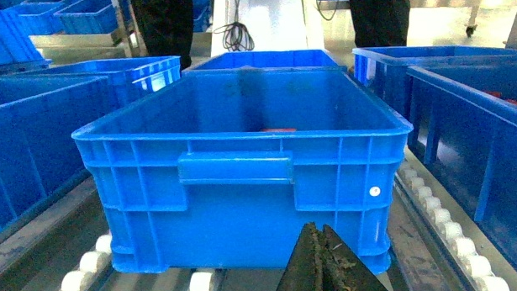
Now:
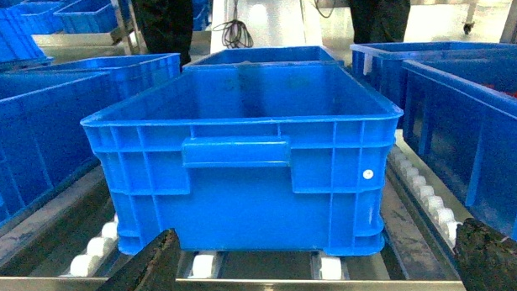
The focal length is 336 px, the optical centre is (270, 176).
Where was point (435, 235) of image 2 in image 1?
[443, 252]
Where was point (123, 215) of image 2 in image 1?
[116, 231]
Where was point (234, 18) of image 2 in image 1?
[235, 21]
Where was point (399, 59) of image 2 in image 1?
[404, 65]
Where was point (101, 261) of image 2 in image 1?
[94, 277]
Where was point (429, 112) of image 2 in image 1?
[436, 120]
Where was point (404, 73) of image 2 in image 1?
[409, 80]
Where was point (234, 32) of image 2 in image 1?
[235, 34]
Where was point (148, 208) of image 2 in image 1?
[143, 225]
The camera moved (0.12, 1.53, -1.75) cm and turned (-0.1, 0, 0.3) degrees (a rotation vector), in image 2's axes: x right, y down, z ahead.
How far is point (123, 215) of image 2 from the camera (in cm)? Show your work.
Match in image 1: (116, 231)
Lens distortion: small
With the camera's turn undone = (116, 231) rotated by (0.1, 0, -0.3) degrees = (116, 231)
Parallax in y = 231 − 215 = 16 px
Pixels from centre = 231 − 176 = 55 px
Depth = (focal length × move down − pixels from centre × move ahead) ÷ parallax = (336 × 1.53 − 55 × (-1.75)) ÷ 16 = (514.08 − (-96.25)) ÷ 16 = 610.33 ÷ 16 = 38.1 cm
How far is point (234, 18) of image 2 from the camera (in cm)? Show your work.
Match in image 1: (235, 21)
Lens distortion: small
With the camera's turn undone = (235, 21) rotated by (0.1, 0, -0.3) degrees = (234, 20)
Parallax in y = 20 − 18 = 2 px, too small to triangulate
Depth by eye ≈ 147.3 cm
